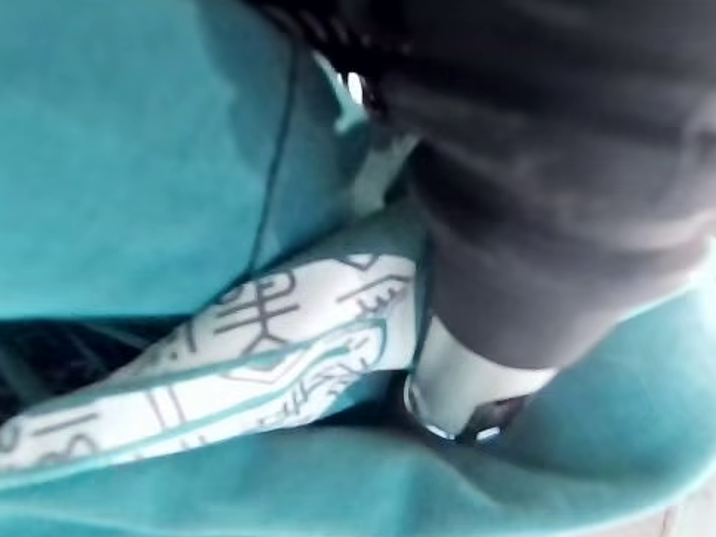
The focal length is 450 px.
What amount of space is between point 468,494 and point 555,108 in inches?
2.34

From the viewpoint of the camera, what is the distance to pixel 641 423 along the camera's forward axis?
0.070m

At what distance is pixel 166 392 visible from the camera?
60mm

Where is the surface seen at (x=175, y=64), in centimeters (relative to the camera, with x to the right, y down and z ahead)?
(-2.2, -2.4, 5.6)

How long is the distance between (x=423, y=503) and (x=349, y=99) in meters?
0.066

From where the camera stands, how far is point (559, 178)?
0.164 feet

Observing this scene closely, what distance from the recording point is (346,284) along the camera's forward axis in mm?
64

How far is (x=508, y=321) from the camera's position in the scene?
6.1cm

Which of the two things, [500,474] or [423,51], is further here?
[500,474]

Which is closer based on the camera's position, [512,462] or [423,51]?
[423,51]

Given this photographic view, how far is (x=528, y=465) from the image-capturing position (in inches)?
3.01

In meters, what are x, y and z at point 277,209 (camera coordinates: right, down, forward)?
(-0.012, -0.008, 0.066)

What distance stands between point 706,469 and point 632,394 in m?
0.016

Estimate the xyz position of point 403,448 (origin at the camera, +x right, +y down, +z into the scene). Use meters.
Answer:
(0.008, 0.031, 0.075)

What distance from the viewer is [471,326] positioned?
64 millimetres

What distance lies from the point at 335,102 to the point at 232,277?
0.097ft

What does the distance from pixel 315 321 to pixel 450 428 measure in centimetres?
3.3

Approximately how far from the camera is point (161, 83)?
56mm

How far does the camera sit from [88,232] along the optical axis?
0.057 metres

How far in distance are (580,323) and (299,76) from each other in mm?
51
